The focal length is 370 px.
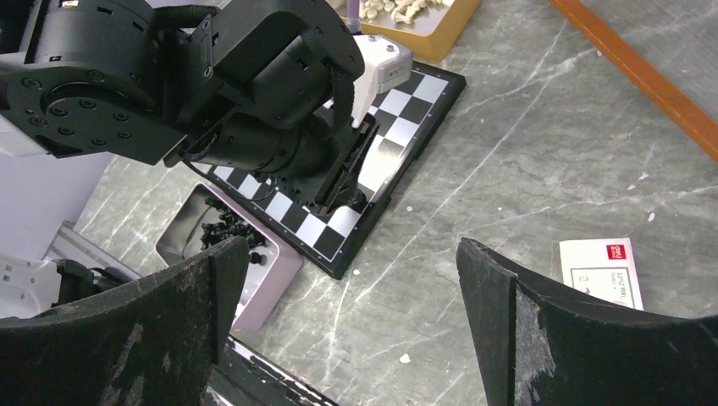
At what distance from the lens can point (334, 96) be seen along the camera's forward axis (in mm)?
207

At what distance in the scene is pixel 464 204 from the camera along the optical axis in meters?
0.398

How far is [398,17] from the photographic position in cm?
51.4

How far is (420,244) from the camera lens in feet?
1.323

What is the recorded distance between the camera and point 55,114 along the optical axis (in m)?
0.166

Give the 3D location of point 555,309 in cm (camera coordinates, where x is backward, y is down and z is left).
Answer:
(-7.4, 2.2, -3.8)

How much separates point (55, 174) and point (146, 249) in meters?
0.266

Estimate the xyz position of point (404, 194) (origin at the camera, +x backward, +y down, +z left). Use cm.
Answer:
(-43.0, -0.7, -4.5)

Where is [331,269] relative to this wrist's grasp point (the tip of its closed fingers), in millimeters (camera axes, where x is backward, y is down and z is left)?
(-269, 59, 33)

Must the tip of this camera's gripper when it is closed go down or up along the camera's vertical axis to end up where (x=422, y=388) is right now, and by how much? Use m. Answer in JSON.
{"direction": "down", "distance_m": 0.163}

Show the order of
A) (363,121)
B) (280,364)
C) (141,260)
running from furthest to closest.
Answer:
1. (141,260)
2. (280,364)
3. (363,121)

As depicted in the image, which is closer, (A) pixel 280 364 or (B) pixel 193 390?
(B) pixel 193 390

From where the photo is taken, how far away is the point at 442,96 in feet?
1.428

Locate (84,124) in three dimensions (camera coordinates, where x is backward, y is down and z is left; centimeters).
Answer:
(-17.4, -3.7, 13.5)

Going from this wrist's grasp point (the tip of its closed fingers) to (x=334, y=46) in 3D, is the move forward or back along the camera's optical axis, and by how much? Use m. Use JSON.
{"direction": "forward", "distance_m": 0.044}

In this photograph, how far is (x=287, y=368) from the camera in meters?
0.418

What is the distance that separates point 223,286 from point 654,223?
0.364 meters

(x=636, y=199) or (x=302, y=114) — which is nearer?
(x=302, y=114)

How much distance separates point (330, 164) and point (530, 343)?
23.5 cm

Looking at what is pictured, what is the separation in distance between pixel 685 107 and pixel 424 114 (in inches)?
9.59

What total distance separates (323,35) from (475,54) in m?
0.324

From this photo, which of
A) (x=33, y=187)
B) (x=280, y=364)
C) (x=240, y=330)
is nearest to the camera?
(x=280, y=364)

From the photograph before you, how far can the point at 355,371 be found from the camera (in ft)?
1.267

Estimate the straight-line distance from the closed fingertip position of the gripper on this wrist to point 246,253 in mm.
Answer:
43

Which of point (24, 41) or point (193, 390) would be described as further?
point (24, 41)

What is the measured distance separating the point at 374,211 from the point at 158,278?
33.2 centimetres

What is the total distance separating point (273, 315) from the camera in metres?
0.448
